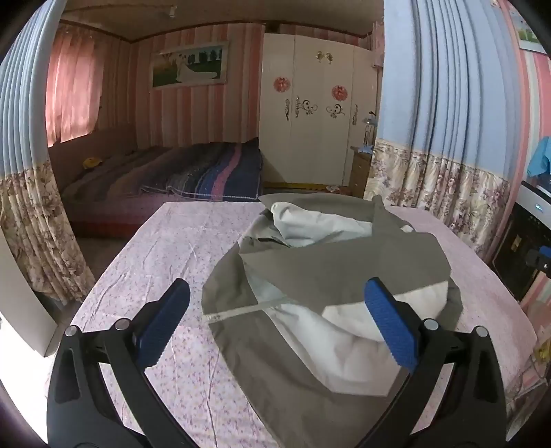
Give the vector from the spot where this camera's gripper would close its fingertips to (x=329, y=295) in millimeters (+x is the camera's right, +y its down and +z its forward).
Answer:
(73, 65, 136)

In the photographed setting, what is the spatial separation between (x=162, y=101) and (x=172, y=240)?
3.339 m

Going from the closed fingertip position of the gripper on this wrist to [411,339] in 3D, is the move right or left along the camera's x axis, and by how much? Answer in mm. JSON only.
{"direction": "right", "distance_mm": 50}

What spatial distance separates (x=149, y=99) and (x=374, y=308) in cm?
387.2

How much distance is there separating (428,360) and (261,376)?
226 millimetres

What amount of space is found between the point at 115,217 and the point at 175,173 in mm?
655

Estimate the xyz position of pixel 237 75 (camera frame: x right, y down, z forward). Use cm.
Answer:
(-57.5, -218.6, 263.5)

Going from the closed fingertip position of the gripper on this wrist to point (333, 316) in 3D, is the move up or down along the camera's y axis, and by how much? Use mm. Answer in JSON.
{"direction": "down", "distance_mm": 91}

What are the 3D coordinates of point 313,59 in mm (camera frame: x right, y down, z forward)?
(489, -2085, 2135)

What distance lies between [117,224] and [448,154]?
7.382ft

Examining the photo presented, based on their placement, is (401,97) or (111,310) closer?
(111,310)

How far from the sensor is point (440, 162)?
2.146 ft

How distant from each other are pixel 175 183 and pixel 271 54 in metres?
2.056

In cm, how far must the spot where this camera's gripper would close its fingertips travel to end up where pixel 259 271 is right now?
18.0

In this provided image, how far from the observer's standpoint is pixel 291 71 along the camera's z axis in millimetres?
2207

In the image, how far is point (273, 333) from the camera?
269mm

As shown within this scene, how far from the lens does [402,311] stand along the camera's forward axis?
0.073 metres

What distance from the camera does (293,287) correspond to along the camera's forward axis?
27.9 cm

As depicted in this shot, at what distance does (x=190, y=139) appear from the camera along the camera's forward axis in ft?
10.037

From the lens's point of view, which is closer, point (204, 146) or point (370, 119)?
point (370, 119)

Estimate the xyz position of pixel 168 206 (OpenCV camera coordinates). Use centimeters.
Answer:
(-36.0, -4.8, 65.4)

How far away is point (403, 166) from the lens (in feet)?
2.170

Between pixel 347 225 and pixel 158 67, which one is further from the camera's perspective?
pixel 158 67

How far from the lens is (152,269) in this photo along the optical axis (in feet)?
1.274

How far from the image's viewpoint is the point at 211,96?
2759 millimetres

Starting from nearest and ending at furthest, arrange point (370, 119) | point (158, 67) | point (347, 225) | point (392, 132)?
point (347, 225)
point (392, 132)
point (370, 119)
point (158, 67)

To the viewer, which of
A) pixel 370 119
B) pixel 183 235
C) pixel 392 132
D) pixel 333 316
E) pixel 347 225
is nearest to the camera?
pixel 333 316
